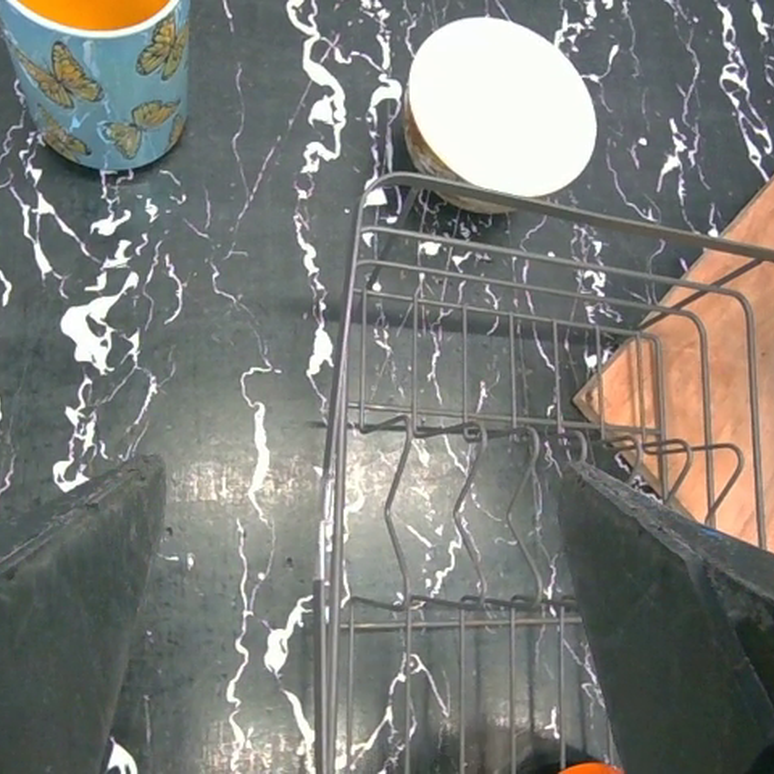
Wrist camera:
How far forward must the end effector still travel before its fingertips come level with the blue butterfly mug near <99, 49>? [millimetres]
218 millimetres from the fingertips.
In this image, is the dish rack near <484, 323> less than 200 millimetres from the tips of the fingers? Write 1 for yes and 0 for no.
0
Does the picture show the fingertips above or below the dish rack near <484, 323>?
In the picture, the fingertips are below the dish rack near <484, 323>.
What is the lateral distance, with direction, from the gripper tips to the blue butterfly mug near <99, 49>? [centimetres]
11.3 centimetres left, roughly.
